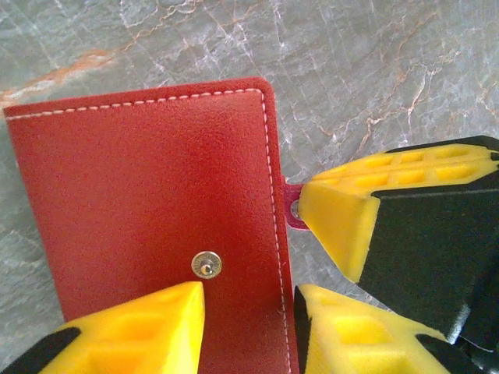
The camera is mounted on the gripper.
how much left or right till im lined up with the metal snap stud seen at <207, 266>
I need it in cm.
It comes to 1.3 cm left.
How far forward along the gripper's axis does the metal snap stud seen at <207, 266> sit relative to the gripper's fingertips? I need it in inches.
The metal snap stud seen at <207, 266>: 0.2 in.
